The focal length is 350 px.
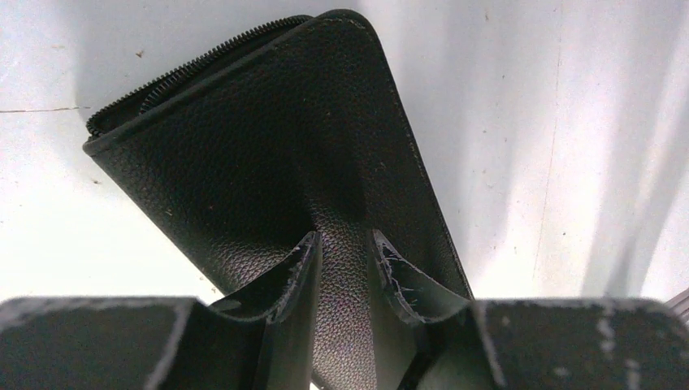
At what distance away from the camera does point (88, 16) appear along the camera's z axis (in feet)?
0.367

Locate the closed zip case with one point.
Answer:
(276,154)

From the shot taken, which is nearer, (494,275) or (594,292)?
(494,275)

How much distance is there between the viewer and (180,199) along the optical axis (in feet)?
0.408

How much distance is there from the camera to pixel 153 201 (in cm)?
12.1

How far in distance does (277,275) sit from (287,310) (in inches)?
1.00

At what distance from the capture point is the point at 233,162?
127 mm

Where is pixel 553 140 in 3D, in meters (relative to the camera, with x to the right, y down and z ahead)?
(0.150, -0.039, 0.252)

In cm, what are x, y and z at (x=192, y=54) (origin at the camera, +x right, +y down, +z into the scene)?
(-5.7, -5.2, 12.9)

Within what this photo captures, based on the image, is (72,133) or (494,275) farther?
(494,275)

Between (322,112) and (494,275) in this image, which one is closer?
(322,112)

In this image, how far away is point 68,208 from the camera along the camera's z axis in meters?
0.125

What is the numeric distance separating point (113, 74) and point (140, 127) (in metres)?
0.025

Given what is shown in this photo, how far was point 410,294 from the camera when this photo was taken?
0.080 metres

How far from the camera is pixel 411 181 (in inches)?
6.64

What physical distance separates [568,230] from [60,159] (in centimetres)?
34.4

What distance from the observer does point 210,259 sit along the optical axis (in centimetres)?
13.7

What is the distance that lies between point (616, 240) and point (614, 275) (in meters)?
0.050
